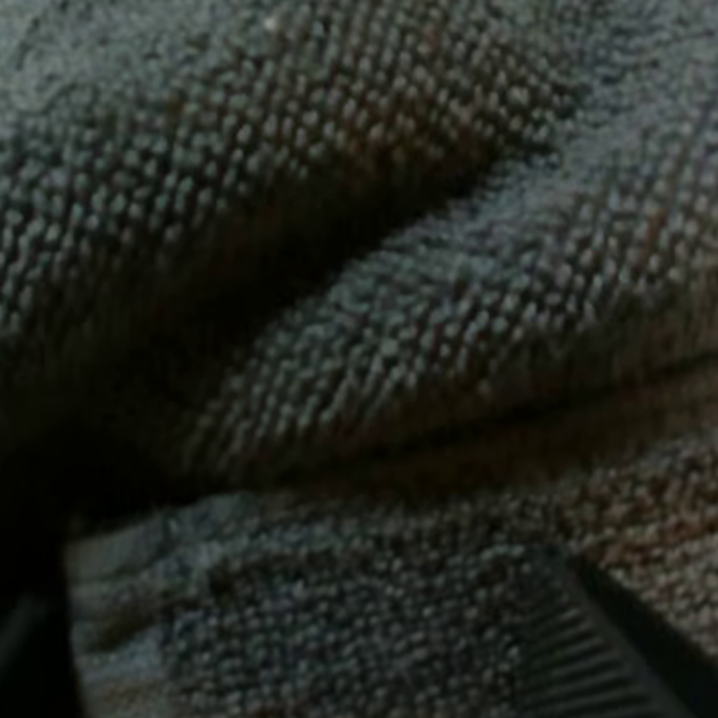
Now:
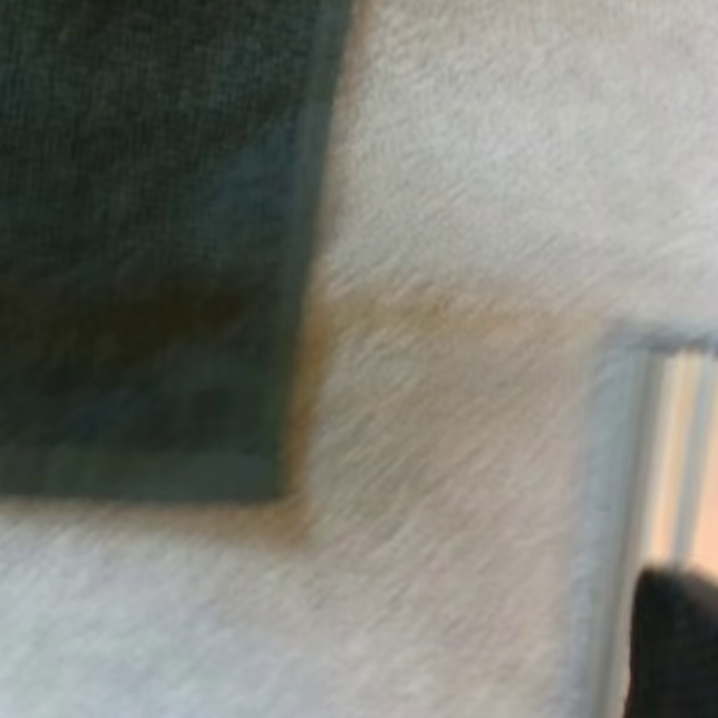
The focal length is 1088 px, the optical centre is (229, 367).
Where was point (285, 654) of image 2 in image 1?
out of view
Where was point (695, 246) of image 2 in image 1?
out of view
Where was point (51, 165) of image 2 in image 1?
out of view
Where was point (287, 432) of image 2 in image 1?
out of view
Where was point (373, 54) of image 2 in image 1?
out of view
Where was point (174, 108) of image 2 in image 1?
out of view
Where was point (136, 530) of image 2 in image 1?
out of view
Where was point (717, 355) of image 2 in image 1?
out of view
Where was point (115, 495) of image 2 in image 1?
out of view
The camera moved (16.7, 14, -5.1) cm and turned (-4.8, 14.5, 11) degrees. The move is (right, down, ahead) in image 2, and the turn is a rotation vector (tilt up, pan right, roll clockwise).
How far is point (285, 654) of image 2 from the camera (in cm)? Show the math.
Same point in image 1: out of view, so can't triangulate
Depth ~ 26.9 cm
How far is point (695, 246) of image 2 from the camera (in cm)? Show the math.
Same point in image 1: out of view, so can't triangulate
Depth ~ 27.5 cm
